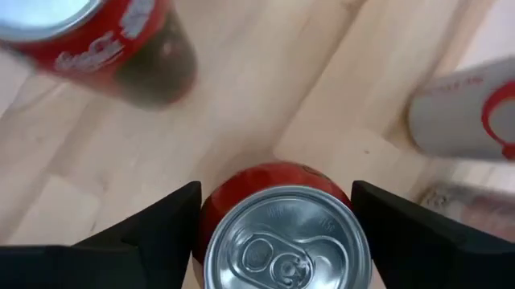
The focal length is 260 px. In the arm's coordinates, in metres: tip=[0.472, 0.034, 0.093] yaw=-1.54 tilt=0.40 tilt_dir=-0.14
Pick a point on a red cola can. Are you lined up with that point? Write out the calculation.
Red cola can: at (278, 233)
Where the gripper would land: (280, 190)
Error right in the picture ~ -0.004 m
Error up in the picture ~ -0.010 m
Picture right, in the arm's axes = (cos(yaw), sin(yaw)) = (cos(-1.54), sin(-1.54)) = (0.031, -1.000)
Picture up, in the arm's axes = (-sin(yaw), cos(yaw)) = (1.000, 0.031)
Move = error right * picture right + error up * picture up = -0.004 * (0.031, -1.000) + (-0.010) * (1.000, 0.031) = (-0.010, 0.004) m
Goal = tip + move = (0.472, 0.034) + (-0.010, 0.004) = (0.462, 0.038) m
Distance to move = sqrt((-0.010)**2 + 0.004**2) = 0.011 m
Lined up (within 0.02 m)? 0.011 < 0.02, so yes
